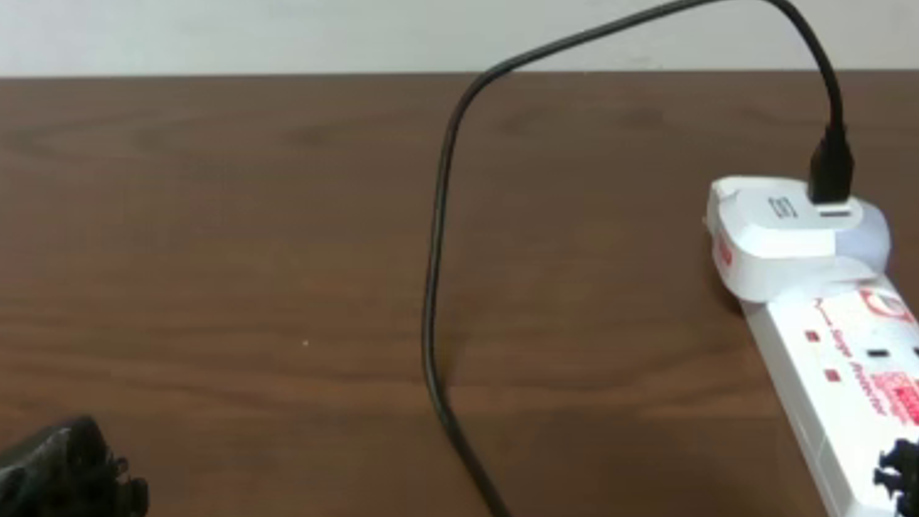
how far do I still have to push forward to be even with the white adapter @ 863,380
~169 mm
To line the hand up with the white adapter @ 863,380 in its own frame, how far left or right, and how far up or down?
134 mm to the right, 114 mm down
